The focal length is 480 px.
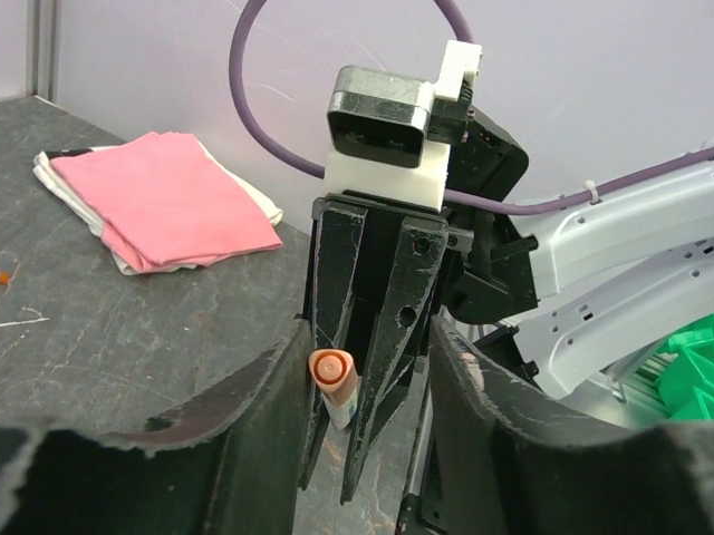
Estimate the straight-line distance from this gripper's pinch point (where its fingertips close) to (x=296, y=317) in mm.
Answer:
435

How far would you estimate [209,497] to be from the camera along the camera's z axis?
5.5 cm

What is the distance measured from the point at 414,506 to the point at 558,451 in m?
0.450

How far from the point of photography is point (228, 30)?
672 mm

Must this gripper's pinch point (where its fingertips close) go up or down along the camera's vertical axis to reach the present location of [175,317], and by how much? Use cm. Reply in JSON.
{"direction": "down", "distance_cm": 3.3}

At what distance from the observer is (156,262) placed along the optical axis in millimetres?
522

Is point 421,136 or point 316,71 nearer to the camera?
point 421,136

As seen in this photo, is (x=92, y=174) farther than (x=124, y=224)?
Yes

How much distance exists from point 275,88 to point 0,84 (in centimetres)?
40.4

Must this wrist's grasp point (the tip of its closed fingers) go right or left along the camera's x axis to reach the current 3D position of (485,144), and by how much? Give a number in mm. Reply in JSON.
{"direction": "right", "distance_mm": 71}

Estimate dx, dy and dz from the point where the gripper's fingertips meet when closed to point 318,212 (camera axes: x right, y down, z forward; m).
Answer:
(-0.022, -0.045, 0.078)

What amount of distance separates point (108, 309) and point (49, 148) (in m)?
0.311

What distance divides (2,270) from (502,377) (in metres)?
0.532

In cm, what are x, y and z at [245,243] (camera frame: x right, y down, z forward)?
(-14.3, -3.1, 63.0)

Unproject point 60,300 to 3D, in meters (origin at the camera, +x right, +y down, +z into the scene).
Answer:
(-0.286, 0.032, 0.473)

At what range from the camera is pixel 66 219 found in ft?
1.852

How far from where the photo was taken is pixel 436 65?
62.1 centimetres

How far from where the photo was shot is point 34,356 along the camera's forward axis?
41.9cm

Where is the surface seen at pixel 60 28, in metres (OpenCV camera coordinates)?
(-0.443, -0.358, 0.734)

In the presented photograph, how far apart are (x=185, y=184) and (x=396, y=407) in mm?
502

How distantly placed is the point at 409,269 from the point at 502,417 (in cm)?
14.6

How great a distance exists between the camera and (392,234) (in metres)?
0.227

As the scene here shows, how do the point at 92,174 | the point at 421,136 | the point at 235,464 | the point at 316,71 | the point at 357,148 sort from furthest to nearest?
the point at 316,71, the point at 92,174, the point at 357,148, the point at 421,136, the point at 235,464

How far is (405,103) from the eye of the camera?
19.7 cm

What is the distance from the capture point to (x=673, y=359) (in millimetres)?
810

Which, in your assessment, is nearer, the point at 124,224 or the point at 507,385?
the point at 507,385

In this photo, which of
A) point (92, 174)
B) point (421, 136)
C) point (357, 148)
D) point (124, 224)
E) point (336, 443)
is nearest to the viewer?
point (421, 136)
